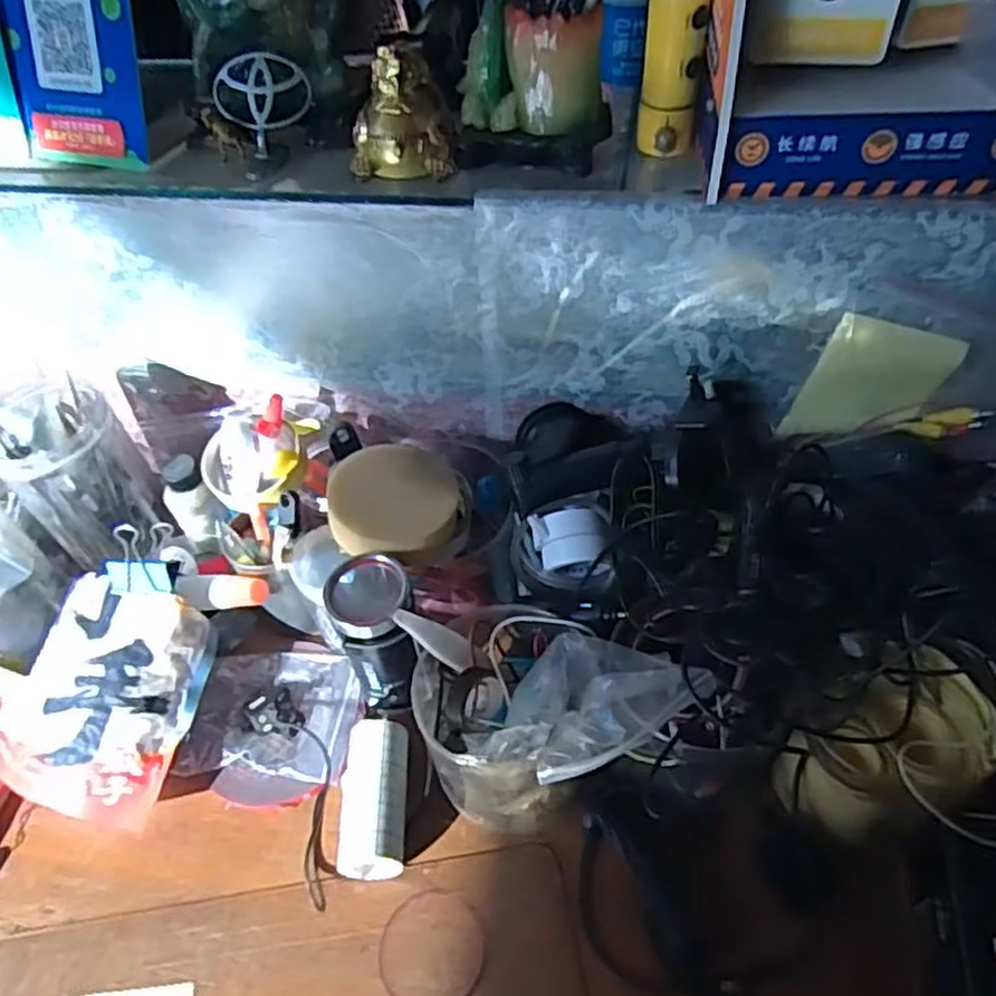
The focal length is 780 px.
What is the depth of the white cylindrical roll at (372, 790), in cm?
57.8
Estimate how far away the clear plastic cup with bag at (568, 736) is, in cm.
56.1
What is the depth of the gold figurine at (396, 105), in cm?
53.2
